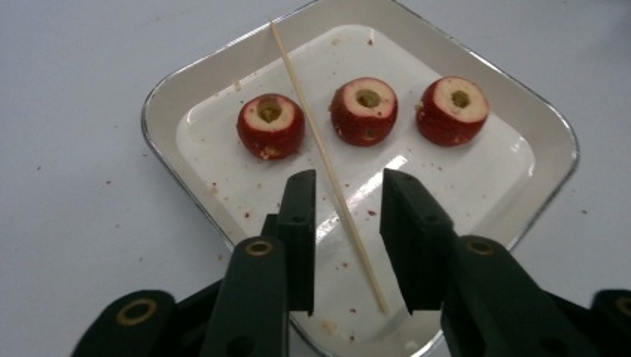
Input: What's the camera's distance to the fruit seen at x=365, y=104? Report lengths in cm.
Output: 15.0 cm
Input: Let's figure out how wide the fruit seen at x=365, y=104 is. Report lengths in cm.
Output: 2.8 cm
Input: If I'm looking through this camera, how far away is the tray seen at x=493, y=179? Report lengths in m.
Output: 0.148 m
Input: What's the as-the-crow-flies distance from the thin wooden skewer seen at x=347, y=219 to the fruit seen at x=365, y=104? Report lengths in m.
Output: 0.055 m
